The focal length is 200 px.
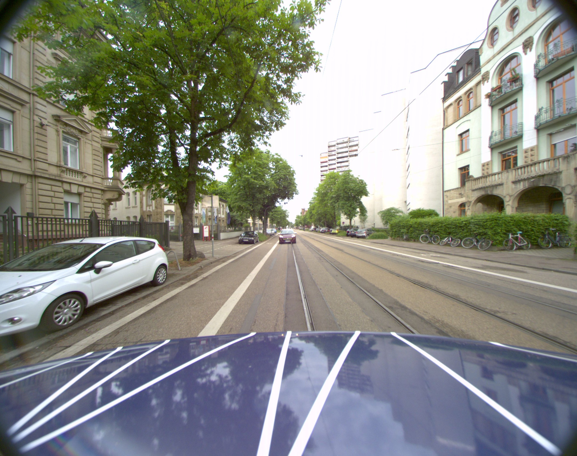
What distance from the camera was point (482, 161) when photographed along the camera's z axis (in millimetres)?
17509

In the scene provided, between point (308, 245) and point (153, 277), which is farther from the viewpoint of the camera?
point (308, 245)

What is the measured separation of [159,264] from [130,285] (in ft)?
3.72

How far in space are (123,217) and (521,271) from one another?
40472 millimetres

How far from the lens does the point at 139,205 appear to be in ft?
91.7

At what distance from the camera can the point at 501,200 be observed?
53.3 feet

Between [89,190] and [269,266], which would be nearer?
[269,266]

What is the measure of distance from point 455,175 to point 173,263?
2647 centimetres

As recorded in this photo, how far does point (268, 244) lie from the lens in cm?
2164

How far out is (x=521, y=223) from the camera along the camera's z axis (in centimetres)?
1103

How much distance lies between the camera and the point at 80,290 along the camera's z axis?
3657 millimetres

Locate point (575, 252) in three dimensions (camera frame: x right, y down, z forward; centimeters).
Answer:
(1135, 87, 805)

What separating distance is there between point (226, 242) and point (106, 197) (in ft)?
35.5

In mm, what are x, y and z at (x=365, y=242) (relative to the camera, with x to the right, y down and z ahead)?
(8015, 1287, 21505)

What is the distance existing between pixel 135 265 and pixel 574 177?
20286 millimetres

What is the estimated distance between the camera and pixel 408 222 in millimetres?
19308

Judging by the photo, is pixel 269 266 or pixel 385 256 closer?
pixel 269 266

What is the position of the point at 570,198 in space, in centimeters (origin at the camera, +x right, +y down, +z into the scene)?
(1532, -175, 1104)

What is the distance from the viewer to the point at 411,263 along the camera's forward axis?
342 inches

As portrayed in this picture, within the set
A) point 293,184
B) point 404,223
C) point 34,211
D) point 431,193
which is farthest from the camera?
point 293,184

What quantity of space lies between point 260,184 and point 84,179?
15.1 m

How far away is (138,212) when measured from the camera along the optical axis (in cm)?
2827

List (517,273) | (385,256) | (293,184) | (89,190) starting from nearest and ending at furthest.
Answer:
1. (517,273)
2. (385,256)
3. (89,190)
4. (293,184)
